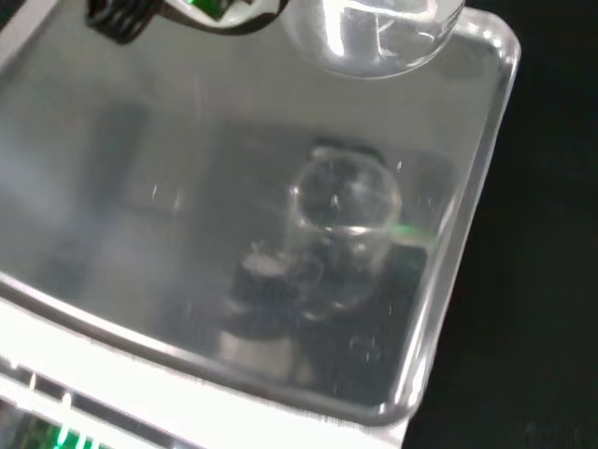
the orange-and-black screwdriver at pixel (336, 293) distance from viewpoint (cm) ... not in this picture
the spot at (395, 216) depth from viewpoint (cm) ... 26.9
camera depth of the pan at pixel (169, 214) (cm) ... 27.0
